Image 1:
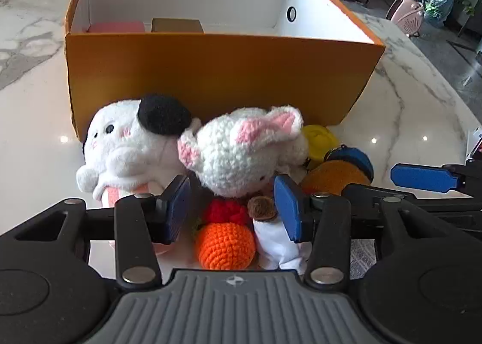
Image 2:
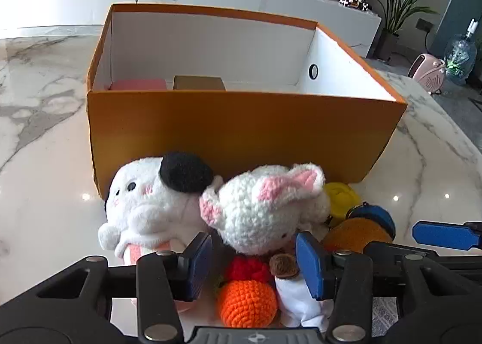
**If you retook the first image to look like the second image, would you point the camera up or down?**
up

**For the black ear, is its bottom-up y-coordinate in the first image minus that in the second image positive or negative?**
positive

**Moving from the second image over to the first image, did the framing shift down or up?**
down

